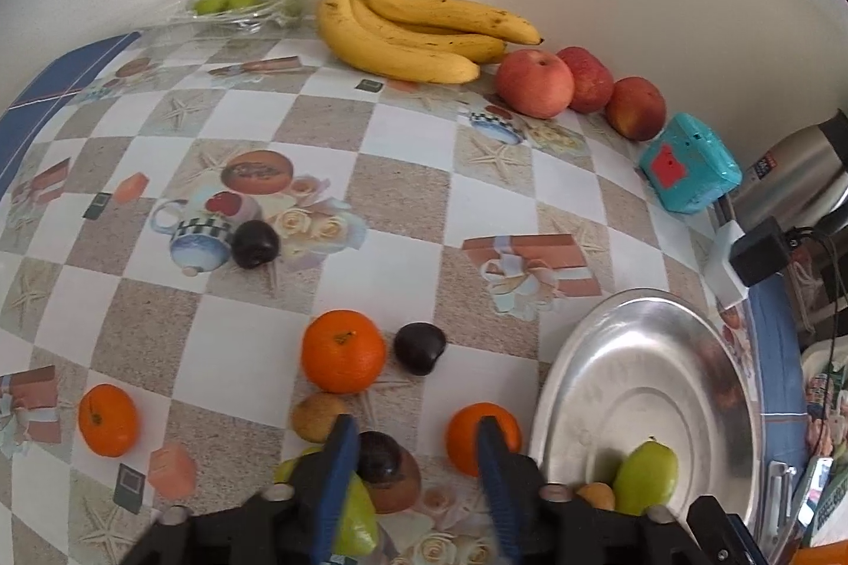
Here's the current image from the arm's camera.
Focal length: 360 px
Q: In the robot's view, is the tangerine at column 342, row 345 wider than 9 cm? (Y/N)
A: N.
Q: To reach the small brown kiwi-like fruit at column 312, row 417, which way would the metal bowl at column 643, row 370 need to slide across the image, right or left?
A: Left.
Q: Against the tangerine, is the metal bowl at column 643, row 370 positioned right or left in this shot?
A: Right.
